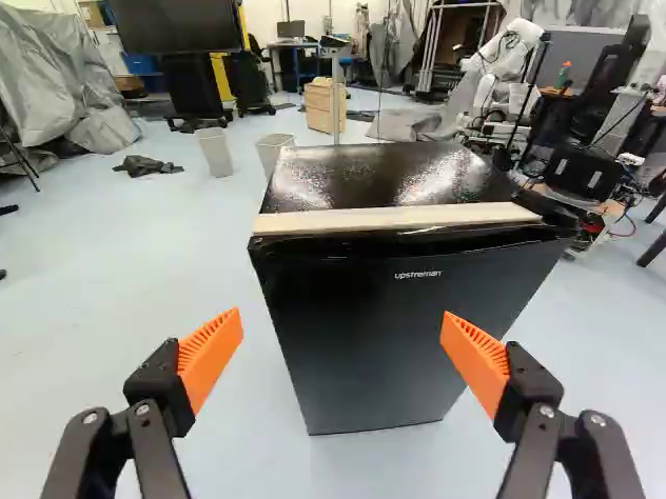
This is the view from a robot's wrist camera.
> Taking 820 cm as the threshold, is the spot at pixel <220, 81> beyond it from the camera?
no
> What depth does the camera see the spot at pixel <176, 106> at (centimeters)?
Depth: 391.0 cm.
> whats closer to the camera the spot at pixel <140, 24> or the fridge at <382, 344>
The closer one is the fridge at <382, 344>.
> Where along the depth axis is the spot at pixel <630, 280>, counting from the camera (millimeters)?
1316 mm from the camera.
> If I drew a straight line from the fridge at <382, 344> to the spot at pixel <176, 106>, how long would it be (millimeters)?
Straight line: 4784 mm.
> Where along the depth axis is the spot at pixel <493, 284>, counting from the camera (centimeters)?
Around 40.2 cm.
